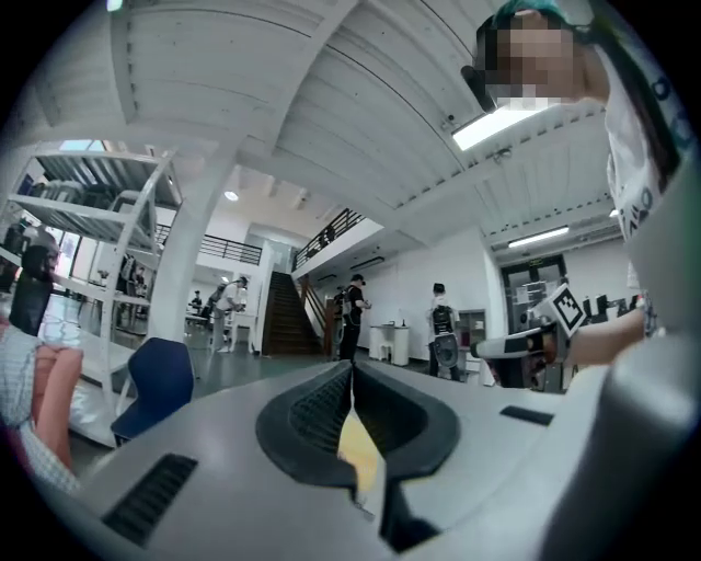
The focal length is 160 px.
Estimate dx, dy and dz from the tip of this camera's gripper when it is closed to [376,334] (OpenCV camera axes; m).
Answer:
(0.569, 1.191, 3.481)

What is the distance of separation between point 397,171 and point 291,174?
4.325 feet

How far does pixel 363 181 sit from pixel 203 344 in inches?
168.14

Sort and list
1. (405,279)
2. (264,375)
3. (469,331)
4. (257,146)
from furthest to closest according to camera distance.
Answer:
(405,279) > (469,331) > (264,375) > (257,146)

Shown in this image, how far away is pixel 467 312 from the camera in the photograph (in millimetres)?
2530

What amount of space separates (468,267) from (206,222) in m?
3.774

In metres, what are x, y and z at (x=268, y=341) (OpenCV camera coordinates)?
(-1.593, 1.212, 2.941)

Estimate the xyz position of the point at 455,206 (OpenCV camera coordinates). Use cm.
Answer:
(172.9, -120.8, 234.9)

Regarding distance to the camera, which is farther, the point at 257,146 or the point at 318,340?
the point at 318,340

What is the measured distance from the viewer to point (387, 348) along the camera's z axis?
342.1 centimetres

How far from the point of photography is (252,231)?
703.6 centimetres

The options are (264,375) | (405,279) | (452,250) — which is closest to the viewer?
(264,375)

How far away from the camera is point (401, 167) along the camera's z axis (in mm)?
1811

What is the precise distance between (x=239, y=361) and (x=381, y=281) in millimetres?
3600

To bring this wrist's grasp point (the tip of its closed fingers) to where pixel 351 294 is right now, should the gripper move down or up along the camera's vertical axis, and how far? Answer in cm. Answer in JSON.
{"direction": "down", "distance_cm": 18.9}

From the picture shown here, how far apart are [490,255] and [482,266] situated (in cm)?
83.6

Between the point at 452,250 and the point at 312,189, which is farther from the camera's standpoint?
the point at 452,250

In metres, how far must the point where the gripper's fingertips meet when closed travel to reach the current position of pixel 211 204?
1.831

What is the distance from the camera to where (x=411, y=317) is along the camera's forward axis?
3435 mm

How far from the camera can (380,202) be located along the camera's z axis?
8.095ft

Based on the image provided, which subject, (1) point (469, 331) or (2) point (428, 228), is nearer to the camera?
(1) point (469, 331)

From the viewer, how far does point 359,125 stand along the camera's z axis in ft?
4.410

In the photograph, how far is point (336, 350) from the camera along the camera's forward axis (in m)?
3.758

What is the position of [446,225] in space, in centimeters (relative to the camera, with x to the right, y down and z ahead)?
(184.9, -105.0, 286.1)

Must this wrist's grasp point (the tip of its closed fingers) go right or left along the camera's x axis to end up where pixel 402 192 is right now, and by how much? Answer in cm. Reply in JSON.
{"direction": "right", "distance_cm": 76.1}

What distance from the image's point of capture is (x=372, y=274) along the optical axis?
15.205 ft

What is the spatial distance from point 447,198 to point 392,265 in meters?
2.163
